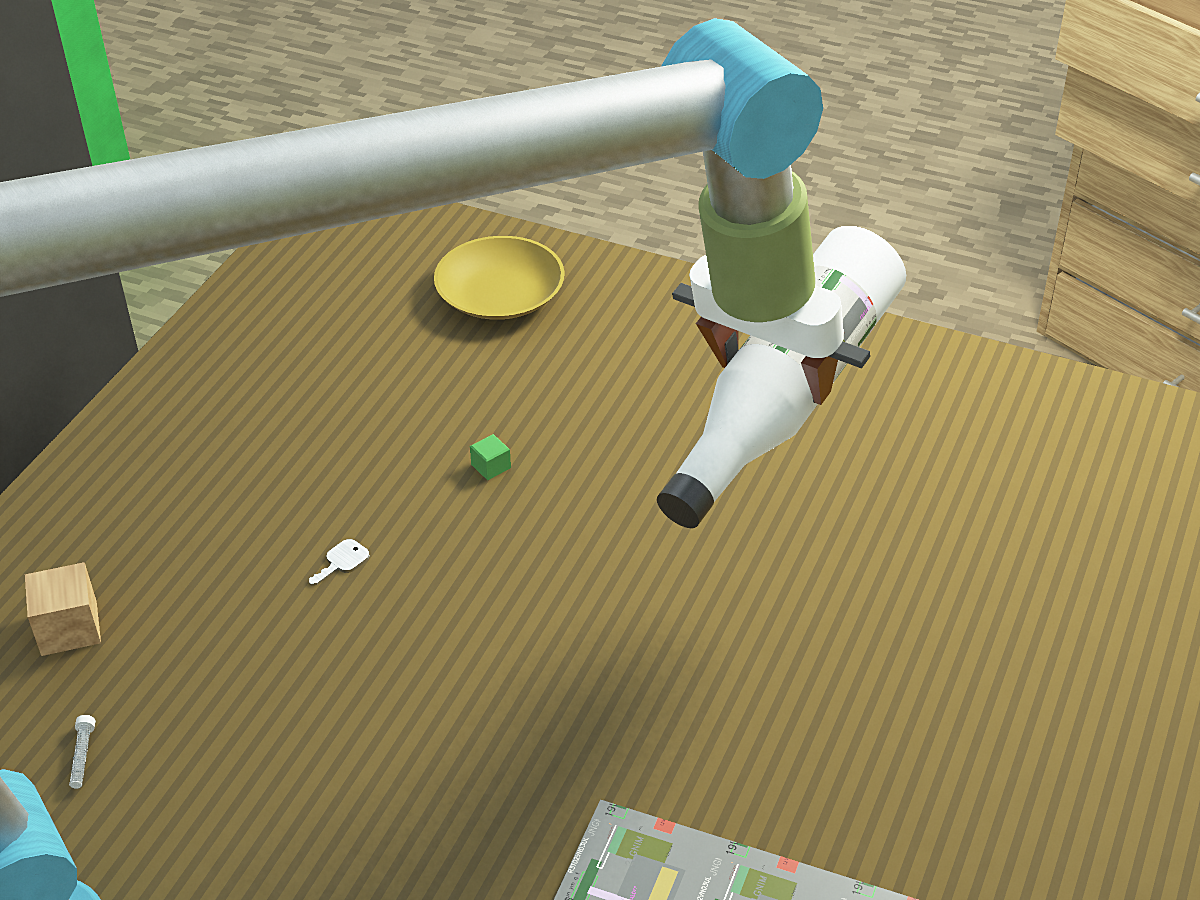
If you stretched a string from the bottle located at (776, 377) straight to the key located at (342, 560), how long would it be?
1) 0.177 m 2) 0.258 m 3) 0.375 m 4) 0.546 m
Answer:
3
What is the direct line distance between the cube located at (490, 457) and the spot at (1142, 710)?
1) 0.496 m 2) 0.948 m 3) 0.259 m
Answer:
1
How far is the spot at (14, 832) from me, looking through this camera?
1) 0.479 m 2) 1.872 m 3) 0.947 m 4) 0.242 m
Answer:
3
